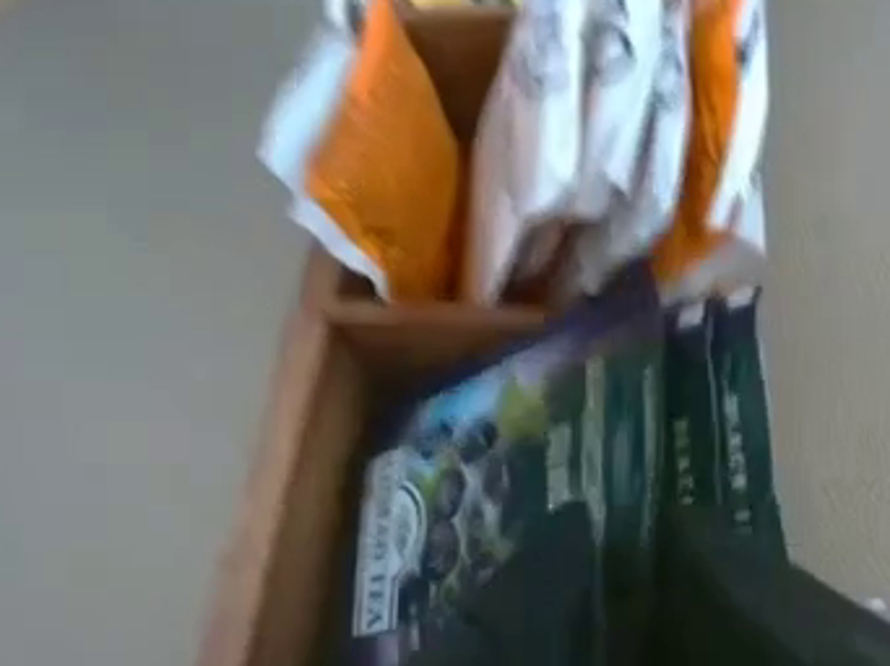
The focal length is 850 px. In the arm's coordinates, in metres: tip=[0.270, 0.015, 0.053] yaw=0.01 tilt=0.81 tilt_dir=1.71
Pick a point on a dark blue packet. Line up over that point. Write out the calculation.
Dark blue packet: at (511, 508)
Going straight down, the gripper lands at: (641, 538)
Offset right in the image ~ -0.019 m
Offset up in the image ~ 0.007 m
Image right, in the arm's axes = (cos(yaw), sin(yaw)) = (cos(0.01), sin(0.01)) = (1.000, 0.010)
Image up, in the arm's axes = (-sin(yaw), cos(yaw)) = (-0.010, 1.000)
Move = offset right * image right + offset up * image up = -0.019 * (1.000, 0.010) + 0.007 * (-0.010, 1.000) = (-0.019, 0.007) m
Target = tip + move = (0.270, 0.015) + (-0.019, 0.007) = (0.251, 0.022) m
Length of the move = sqrt((-0.019)**2 + 0.007**2) = 0.02025 m
Lined up to begin with (within 0.02 m)? 0.02025 >= 0.02, so no
